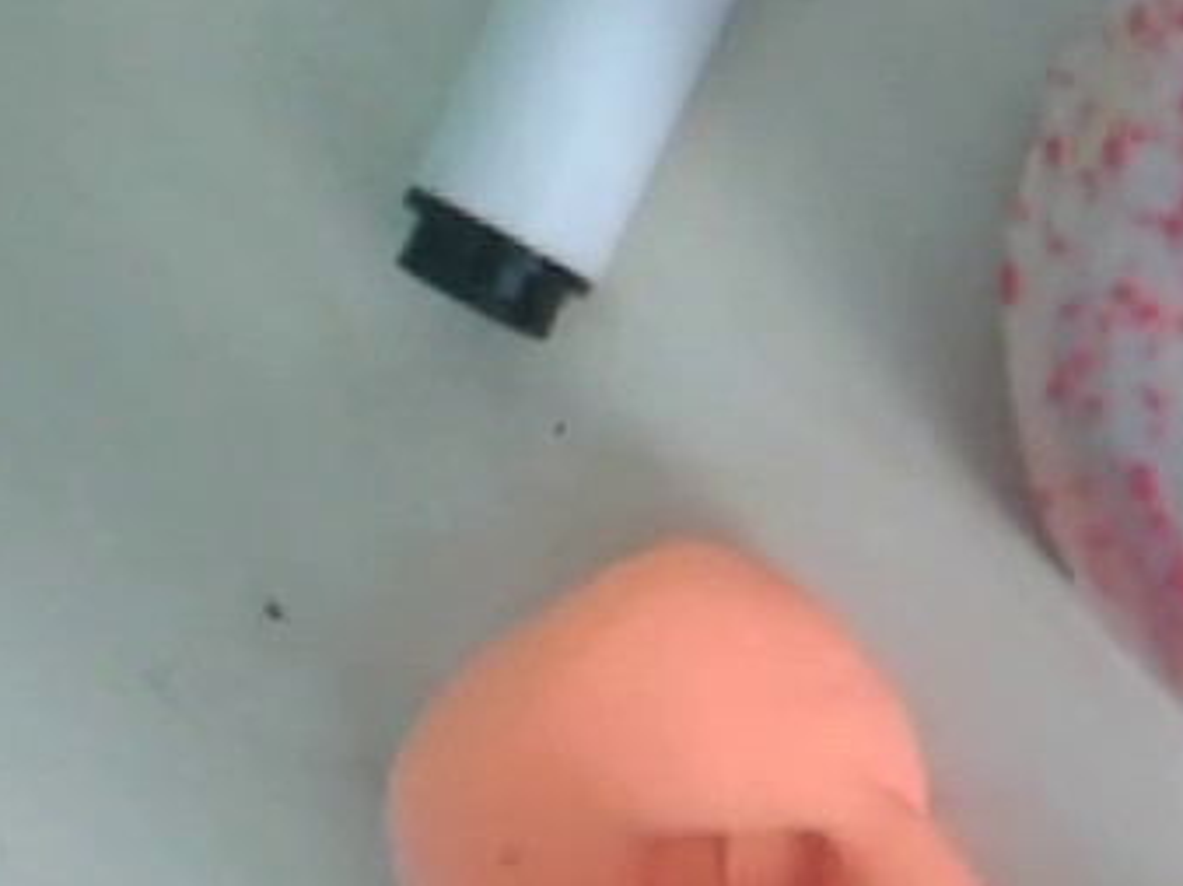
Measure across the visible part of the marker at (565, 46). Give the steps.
True span ≈ 1.5 cm
Endpoints: (494, 11), (682, 104)
Apparent span = √((682 - 494)² + (104 - 11)²) = 210 px
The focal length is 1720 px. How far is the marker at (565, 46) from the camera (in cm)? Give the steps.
Depth = focal length · true span / apparent span = 1720 · 1.5 / 210 = 12.3 cm
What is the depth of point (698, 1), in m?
0.123
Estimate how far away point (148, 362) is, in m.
0.139
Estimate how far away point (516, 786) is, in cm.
12.2
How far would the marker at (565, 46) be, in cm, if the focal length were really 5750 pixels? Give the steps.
Depth = focal length · true span / apparent span = 5750 · 1.5 / 210 = 41.1 cm
